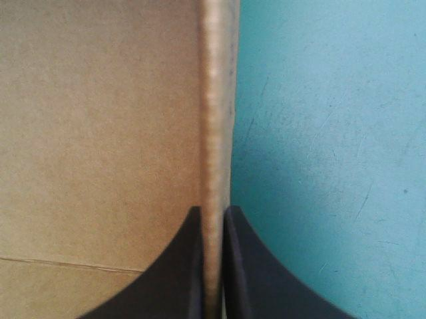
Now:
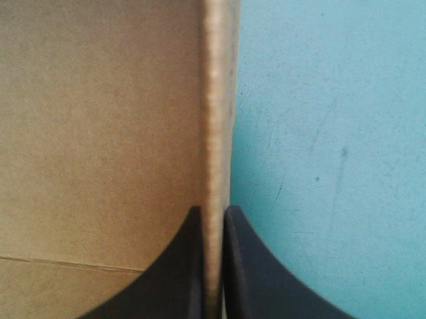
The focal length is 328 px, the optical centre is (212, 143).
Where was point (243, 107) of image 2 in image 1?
[330, 119]
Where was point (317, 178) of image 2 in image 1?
[405, 190]
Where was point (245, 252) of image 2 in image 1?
on the gripper
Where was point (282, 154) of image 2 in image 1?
[369, 165]
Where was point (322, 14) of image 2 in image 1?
[415, 34]
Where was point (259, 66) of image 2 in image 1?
[348, 81]
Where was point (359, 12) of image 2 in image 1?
out of view
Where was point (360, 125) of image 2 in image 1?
out of view
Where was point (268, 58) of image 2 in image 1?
[358, 74]
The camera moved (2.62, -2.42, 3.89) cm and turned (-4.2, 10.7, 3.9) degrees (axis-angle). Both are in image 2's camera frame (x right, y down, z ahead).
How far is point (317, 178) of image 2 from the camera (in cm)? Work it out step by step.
In image 1: (405, 190)
Lens distortion: small
Corrected for the turn = (405, 190) rotated by (4.2, -10.7, -3.9) degrees = (331, 153)
Disparity in y = 153 − 178 = -25 px
Pixels from centre = 153 − 143 = 10 px
Depth = (focal length × move down − pixels from centre × move ahead) / disparity = (328 × (-2.42) − 10 × 3.89) / (-25) = (-793.76 − 38.9) / (-25) = -832.66 / (-25) = 33.3 cm
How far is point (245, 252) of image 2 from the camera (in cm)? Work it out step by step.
In image 1: it moves with the camera, so can't triangulate
Estimated depth ≈ 8.7 cm
